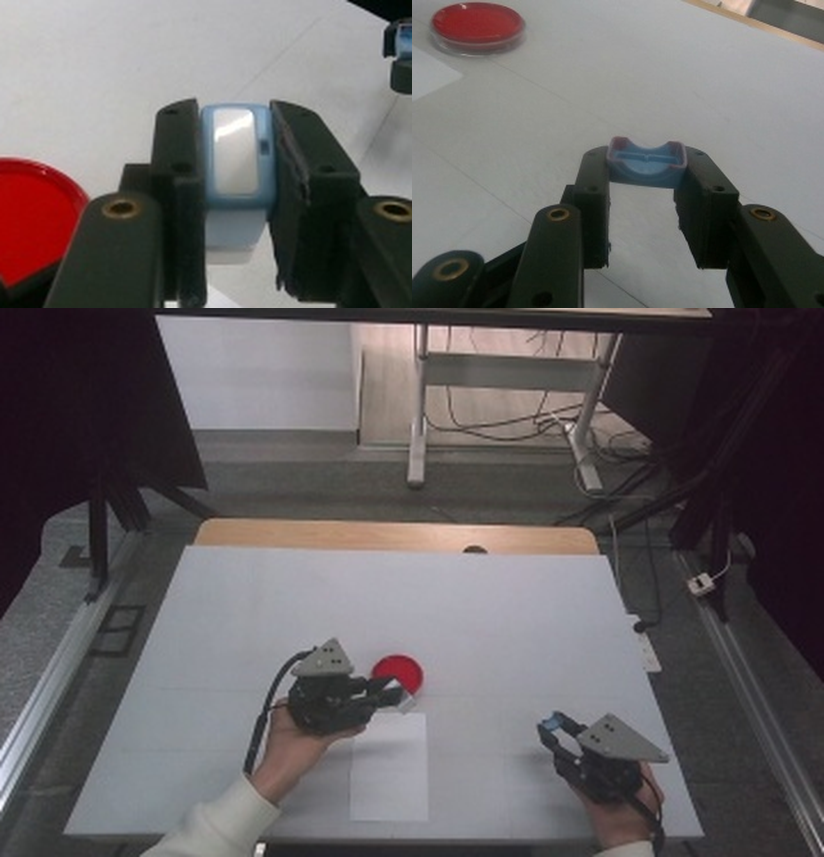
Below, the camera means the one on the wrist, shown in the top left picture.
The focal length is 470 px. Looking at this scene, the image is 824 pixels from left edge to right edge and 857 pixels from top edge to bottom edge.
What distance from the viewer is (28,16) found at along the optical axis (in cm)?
31.5

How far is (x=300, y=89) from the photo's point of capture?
342 mm

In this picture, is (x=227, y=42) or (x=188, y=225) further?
(x=227, y=42)

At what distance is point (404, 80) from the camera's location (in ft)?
0.907

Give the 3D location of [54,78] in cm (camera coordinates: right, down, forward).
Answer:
(-9.0, -4.5, 28.1)

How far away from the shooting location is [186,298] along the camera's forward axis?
9.2cm

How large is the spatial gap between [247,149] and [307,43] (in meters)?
0.308

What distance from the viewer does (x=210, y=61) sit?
13.22 inches

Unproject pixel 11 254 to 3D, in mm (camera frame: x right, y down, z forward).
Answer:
(-79, 41, 186)

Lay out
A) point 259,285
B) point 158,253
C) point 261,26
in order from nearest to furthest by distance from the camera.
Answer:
point 158,253 → point 259,285 → point 261,26

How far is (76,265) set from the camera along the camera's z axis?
0.213 ft

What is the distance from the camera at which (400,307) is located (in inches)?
2.45

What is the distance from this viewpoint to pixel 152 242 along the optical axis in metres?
0.071

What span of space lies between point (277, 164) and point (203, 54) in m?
0.248

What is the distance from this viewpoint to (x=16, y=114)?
254 millimetres

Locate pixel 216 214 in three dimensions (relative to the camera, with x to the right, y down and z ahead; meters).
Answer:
(0.002, 0.013, 0.103)

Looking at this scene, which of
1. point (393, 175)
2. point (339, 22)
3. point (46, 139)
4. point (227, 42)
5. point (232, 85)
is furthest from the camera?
point (339, 22)

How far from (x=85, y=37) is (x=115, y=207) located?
0.851 feet

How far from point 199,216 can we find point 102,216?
0.019 metres

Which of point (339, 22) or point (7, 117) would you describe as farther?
point (339, 22)

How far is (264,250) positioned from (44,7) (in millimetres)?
225

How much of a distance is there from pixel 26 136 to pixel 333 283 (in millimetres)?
198

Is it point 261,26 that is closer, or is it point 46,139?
point 46,139
